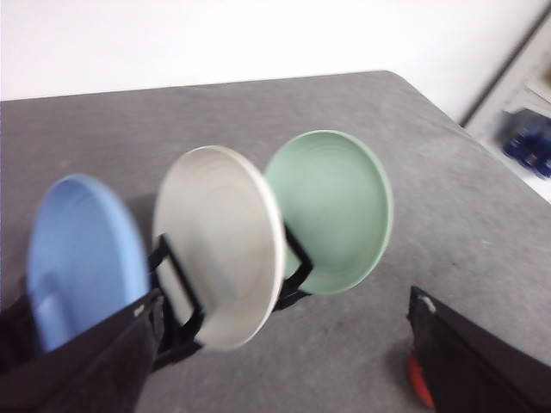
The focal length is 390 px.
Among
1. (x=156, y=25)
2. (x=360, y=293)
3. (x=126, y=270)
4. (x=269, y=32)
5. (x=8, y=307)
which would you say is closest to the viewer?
(x=126, y=270)

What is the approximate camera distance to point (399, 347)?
20.10 inches

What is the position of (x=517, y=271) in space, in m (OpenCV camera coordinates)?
(0.396, 0.113, 0.674)

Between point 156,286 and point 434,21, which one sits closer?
point 156,286

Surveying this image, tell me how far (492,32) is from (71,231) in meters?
1.310

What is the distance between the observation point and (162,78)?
0.721 m

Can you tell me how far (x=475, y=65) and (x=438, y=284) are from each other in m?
1.011

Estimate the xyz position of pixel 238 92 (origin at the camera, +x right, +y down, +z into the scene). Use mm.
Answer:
(-97, -230, 793)

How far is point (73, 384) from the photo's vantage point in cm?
7.9

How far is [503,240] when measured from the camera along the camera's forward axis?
28.38 inches

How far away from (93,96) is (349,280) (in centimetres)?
51.9

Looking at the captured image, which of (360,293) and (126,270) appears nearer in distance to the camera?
(126,270)

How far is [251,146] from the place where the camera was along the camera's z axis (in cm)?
69.1

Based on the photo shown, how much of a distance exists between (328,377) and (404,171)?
1.494ft

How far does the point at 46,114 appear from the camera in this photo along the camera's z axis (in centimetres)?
60.0

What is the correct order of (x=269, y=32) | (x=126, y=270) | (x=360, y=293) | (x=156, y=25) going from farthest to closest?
(x=269, y=32)
(x=156, y=25)
(x=360, y=293)
(x=126, y=270)

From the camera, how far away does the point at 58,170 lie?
21.25 inches

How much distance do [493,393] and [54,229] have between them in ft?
1.341

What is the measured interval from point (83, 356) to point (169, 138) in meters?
0.598

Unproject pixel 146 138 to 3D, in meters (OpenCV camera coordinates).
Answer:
(-0.224, -0.107, 0.628)

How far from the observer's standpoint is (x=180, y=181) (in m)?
0.449

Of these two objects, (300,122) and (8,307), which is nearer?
(8,307)

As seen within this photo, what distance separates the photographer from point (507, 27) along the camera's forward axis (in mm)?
1233
